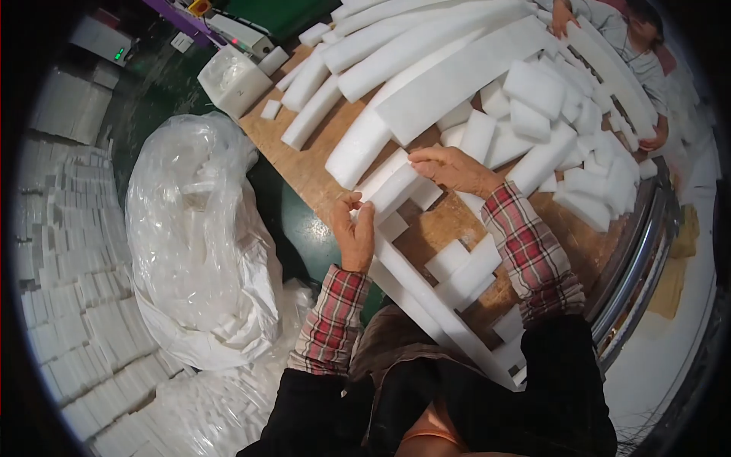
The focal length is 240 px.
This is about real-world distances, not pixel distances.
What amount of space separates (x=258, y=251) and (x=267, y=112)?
680 millimetres

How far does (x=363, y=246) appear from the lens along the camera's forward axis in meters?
0.333

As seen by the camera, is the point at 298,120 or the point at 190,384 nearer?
the point at 298,120

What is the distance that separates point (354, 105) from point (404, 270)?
0.377 m

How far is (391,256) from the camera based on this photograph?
357mm

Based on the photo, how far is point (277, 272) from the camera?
3.363ft

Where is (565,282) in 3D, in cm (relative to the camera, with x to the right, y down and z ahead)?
(23.5, 6.1, 21.3)

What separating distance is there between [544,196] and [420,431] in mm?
528

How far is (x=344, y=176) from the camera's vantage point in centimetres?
41.2

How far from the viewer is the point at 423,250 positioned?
0.468 m

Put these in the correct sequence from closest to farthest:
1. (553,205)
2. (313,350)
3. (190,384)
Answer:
(313,350) → (553,205) → (190,384)

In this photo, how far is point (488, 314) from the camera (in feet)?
1.491

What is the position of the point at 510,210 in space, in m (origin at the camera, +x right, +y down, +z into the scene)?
(0.173, -0.029, 0.261)

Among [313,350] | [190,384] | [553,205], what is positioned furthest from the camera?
[190,384]

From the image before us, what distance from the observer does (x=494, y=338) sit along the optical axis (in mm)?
451

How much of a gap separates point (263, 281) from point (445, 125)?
0.924m

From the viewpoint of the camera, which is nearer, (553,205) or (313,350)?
(313,350)

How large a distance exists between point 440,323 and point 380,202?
0.701 feet

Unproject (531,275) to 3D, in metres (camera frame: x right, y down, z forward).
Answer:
(0.198, 0.054, 0.244)

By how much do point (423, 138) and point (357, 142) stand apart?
0.156m

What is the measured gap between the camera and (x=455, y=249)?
44.3cm

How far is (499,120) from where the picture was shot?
0.380 m
